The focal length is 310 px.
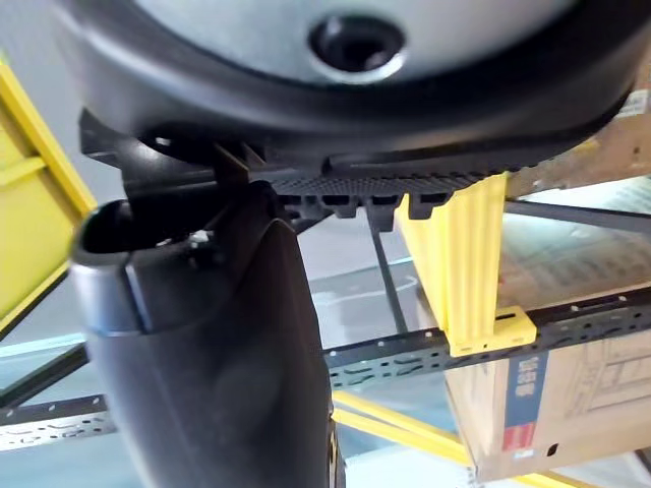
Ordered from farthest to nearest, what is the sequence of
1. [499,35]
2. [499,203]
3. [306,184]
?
[499,203]
[306,184]
[499,35]

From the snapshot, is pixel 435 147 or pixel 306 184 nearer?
pixel 435 147

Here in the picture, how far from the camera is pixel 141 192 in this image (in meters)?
0.057

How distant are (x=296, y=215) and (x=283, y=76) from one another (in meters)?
0.082

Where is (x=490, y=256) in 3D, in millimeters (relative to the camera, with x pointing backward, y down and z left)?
(-286, 6, -147)

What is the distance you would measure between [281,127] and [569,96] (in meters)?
0.049

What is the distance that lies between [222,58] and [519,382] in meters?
0.514

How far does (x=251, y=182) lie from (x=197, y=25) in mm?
30

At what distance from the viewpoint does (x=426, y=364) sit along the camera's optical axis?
40.2 cm

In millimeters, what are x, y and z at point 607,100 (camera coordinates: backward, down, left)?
(-53, -26, -48)

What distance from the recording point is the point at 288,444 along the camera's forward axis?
0.208 ft

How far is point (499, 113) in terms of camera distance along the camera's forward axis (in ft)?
0.171

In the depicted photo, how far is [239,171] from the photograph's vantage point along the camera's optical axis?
61mm

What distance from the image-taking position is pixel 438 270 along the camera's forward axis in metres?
0.307

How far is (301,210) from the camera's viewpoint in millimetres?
114

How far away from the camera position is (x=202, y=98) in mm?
46

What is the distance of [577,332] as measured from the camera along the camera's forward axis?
0.381 meters

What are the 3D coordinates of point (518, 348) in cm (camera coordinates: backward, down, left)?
(-38.3, 12.1, -23.1)

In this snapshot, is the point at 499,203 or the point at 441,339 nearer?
the point at 499,203

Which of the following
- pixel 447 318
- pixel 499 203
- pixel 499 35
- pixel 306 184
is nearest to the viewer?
pixel 499 35

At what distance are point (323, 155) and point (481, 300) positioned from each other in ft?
1.072

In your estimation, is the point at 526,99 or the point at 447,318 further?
the point at 447,318

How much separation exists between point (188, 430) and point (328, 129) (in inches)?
2.15
